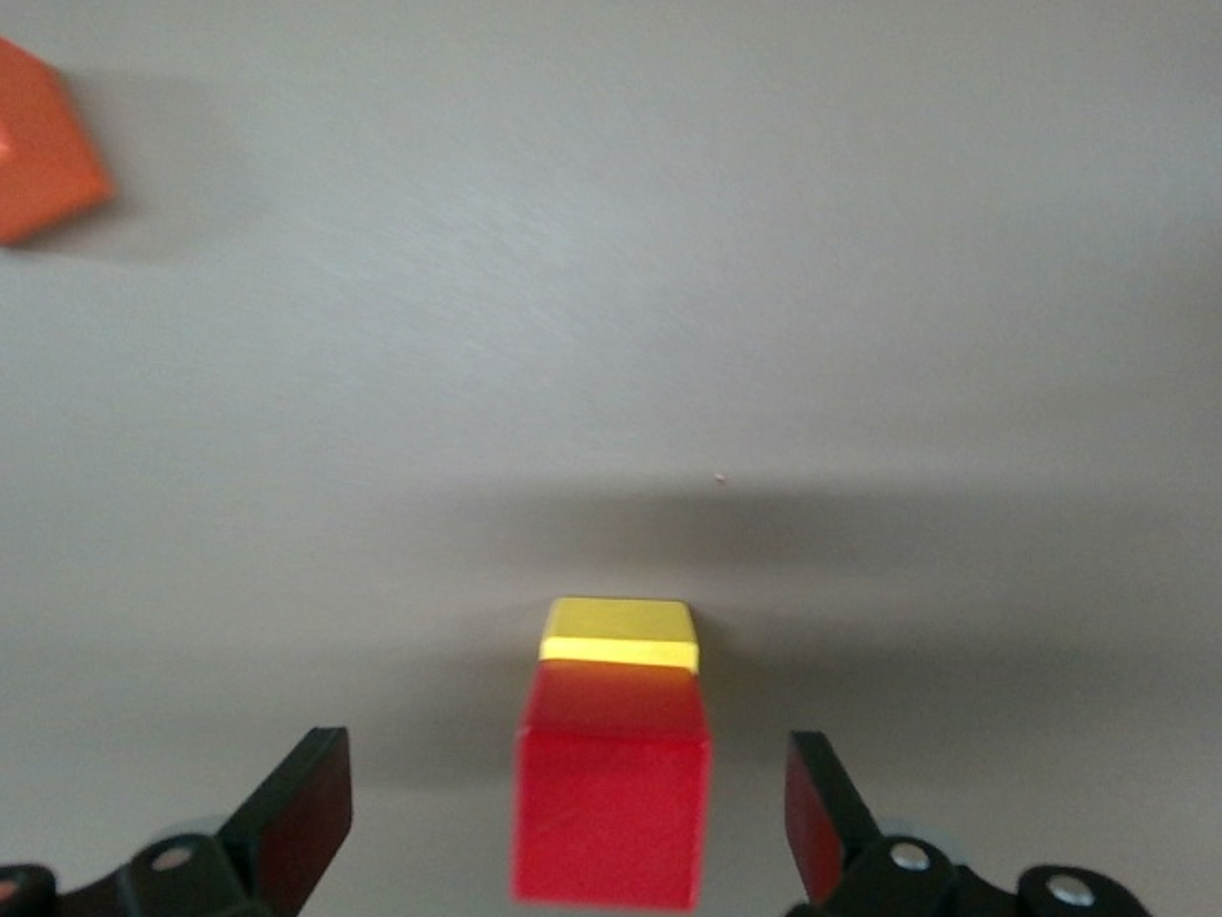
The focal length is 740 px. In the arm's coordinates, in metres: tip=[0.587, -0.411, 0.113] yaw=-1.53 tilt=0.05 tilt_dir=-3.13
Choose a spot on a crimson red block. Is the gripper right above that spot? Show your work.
Crimson red block: at (611, 805)
Where the gripper would land: (590, 588)
Error right in the picture ~ 0.009 m
Error up in the picture ~ -0.031 m
Picture right, in the arm's axes = (cos(yaw), sin(yaw)) = (cos(-1.53), sin(-1.53)) = (0.041, -0.999)
Picture up, in the arm's axes = (-sin(yaw), cos(yaw)) = (0.999, 0.041)
Move = error right * picture right + error up * picture up = 0.009 * (0.041, -0.999) + (-0.031) * (0.999, 0.041) = (-0.031, -0.010) m
Target = tip + move = (0.587, -0.411) + (-0.031, -0.010) = (0.556, -0.421) m
Length of the move = sqrt((-0.031)**2 + (-0.010)**2) = 0.033 m
Lined up (within 0.02 m)? 0.033 >= 0.02, so no
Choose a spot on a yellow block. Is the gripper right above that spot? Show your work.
Yellow block: at (621, 637)
Where the gripper would land: (590, 588)
Error right in the picture ~ 0.012 m
Error up in the picture ~ -0.006 m
Picture right, in the arm's axes = (cos(yaw), sin(yaw)) = (cos(-1.53), sin(-1.53)) = (0.041, -0.999)
Picture up, in the arm's axes = (-sin(yaw), cos(yaw)) = (0.999, 0.041)
Move = error right * picture right + error up * picture up = 0.012 * (0.041, -0.999) + (-0.006) * (0.999, 0.041) = (-0.006, -0.012) m
Target = tip + move = (0.587, -0.411) + (-0.006, -0.012) = (0.581, -0.423) m
Length of the move = sqrt((-0.006)**2 + (-0.012)**2) = 0.013 m
Lined up (within 0.02 m)? 0.013 < 0.02, so yes
